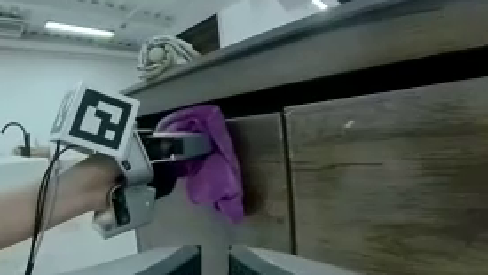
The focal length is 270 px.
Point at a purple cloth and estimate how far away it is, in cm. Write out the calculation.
Location: (213, 178)
Endpoints: (184, 110), (237, 222)
Apparent size = √((237 − 184)² + (222 − 110)²) = 124 px
True size ≈ 16.5 cm
Depth = focal length × true size ÷ apparent size = 270 × 16.5 ÷ 124 = 35.9 cm
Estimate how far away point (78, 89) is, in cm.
25.3
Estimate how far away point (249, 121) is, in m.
0.341
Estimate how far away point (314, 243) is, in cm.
27.6
